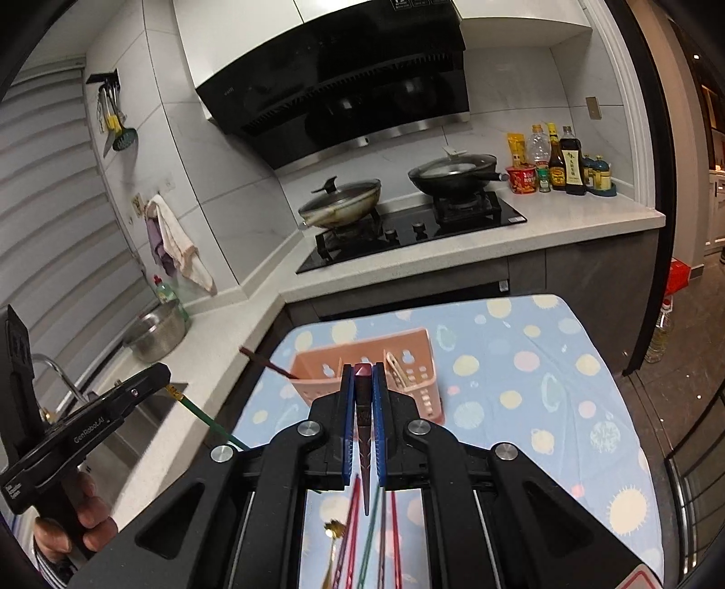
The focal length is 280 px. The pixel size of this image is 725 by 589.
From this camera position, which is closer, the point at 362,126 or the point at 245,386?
the point at 245,386

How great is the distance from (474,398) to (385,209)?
3.321 ft

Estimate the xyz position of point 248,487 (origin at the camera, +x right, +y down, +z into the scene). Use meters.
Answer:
(-0.032, 0.051, 0.061)

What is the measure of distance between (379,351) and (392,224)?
0.752m

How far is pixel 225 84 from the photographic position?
2.127 feet

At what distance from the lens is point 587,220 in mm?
606

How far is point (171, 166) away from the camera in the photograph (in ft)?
2.167

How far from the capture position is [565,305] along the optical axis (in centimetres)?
48.0

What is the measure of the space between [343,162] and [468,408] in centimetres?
113.4

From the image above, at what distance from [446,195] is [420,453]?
93.2 cm

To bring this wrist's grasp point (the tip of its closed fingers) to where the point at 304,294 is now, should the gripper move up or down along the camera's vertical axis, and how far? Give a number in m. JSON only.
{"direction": "up", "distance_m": 0.068}

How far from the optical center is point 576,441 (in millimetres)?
263

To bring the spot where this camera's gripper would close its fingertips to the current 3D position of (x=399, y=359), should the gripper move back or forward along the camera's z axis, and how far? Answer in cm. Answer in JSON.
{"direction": "forward", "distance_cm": 25.3}

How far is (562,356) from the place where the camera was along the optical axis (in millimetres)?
388

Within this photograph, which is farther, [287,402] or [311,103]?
[311,103]

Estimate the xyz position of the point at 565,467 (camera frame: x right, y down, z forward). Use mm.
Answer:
(256, 207, 243)

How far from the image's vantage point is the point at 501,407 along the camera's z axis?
0.364 meters

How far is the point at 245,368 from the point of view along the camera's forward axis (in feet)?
2.088

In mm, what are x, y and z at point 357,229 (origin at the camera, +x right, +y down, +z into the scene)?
(-24, -280, 1024)

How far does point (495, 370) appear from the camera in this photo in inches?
16.69

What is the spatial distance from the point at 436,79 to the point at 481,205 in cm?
51.5

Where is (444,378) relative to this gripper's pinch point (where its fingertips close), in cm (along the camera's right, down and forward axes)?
(13.5, 8.8, 32.5)

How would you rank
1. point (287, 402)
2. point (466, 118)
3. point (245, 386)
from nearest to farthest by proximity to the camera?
point (287, 402) < point (245, 386) < point (466, 118)

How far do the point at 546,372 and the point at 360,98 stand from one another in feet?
3.443

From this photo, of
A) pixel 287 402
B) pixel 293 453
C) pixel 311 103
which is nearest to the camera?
pixel 293 453

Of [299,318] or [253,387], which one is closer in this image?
[253,387]

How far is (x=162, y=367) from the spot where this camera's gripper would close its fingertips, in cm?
16.5
